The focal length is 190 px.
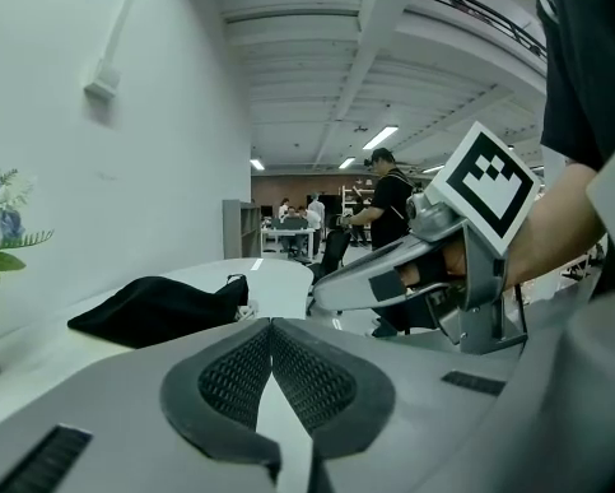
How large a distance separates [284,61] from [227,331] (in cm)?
282.1

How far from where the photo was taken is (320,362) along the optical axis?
78mm

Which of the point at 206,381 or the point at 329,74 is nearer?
the point at 206,381

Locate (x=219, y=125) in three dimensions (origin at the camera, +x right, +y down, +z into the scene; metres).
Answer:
(-0.614, -0.882, 1.136)

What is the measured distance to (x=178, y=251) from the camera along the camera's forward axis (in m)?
0.760

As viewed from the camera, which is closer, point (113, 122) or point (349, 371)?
point (349, 371)

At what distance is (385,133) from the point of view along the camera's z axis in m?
3.383

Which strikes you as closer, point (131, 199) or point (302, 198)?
point (131, 199)

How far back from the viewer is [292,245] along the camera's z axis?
4.304m

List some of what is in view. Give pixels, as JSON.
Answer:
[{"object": "bag", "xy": [161, 310]}]

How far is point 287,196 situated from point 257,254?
2662 mm

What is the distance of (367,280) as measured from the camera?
0.143 meters

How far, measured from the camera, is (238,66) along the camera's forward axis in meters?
1.414

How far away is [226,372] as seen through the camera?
7.1cm

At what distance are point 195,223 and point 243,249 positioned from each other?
805 mm

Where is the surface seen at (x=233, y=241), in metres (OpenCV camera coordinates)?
(-0.557, -0.033, 1.385)

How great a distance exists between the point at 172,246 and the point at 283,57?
2472 mm

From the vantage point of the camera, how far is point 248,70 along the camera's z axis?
1.797m
